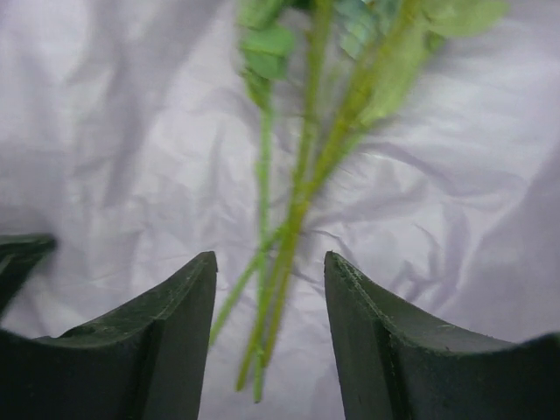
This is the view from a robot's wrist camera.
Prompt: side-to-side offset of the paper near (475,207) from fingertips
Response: Right by 0.148 m

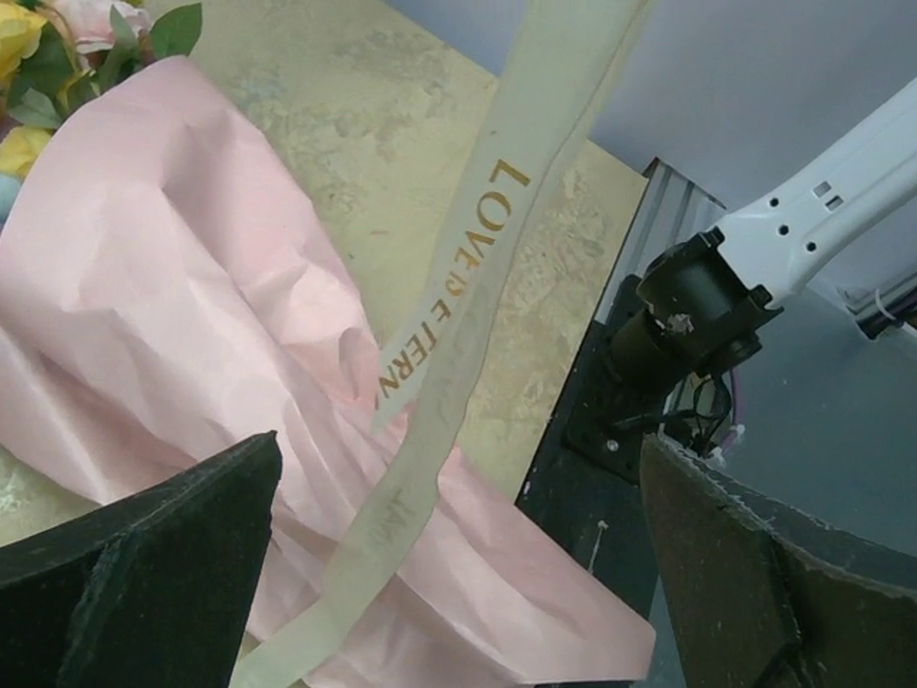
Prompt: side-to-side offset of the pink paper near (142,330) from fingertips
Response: Left by 0.135 m

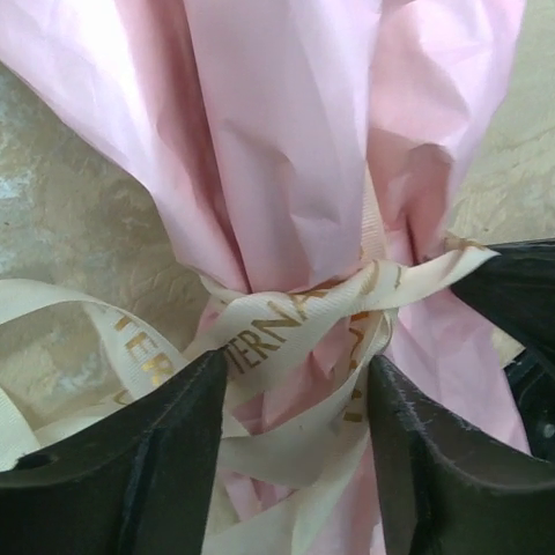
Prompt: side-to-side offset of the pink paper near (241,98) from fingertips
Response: Left by 0.009 m

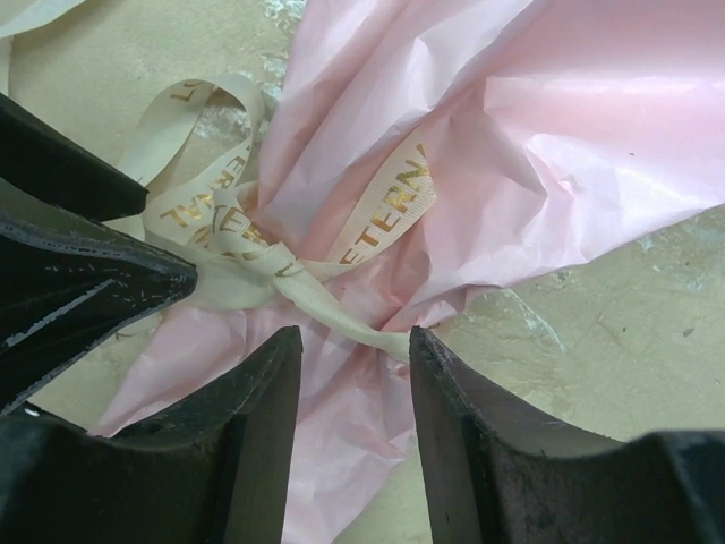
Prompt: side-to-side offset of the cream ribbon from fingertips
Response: Left by 0.066 m

